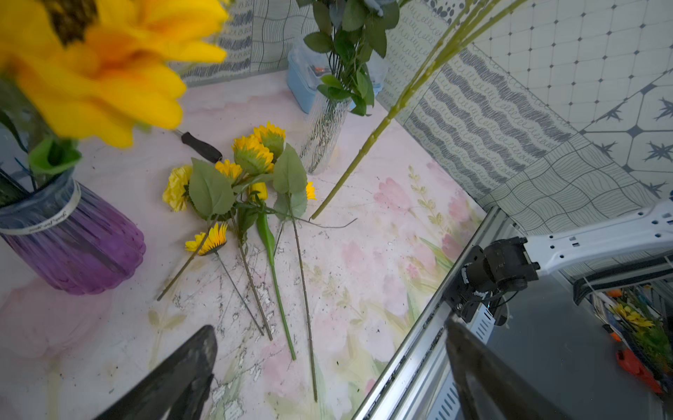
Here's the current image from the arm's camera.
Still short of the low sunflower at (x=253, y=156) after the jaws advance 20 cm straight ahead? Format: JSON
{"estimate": true}
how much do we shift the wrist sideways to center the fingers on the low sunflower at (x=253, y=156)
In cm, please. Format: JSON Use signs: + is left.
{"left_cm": 14.0}
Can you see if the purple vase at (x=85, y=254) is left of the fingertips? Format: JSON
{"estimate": true}
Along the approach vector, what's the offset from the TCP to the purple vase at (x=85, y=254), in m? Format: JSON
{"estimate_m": 0.150}
